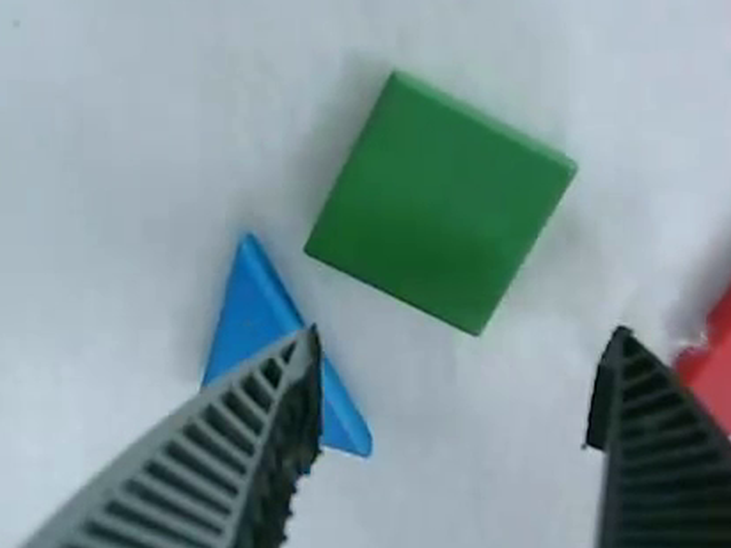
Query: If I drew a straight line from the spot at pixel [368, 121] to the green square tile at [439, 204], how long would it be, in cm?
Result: Approximately 1.9 cm.
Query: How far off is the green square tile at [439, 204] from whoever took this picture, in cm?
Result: Around 13.7 cm.
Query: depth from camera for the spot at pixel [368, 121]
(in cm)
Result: Maybe 13.4 cm.
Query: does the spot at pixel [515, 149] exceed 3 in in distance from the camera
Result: Yes.
